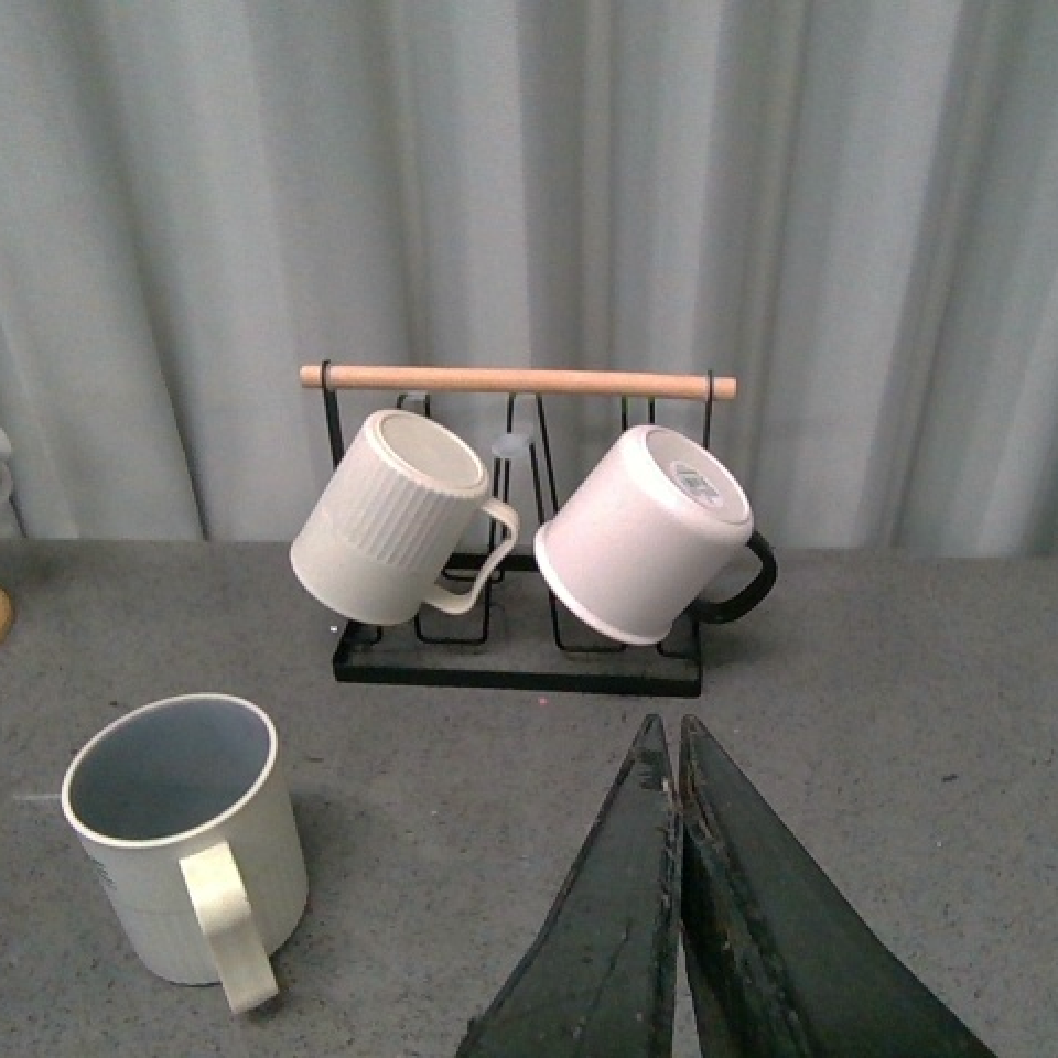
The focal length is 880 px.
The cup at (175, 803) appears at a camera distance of 40.0 centimeters.
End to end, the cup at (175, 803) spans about 12.3 centimeters.
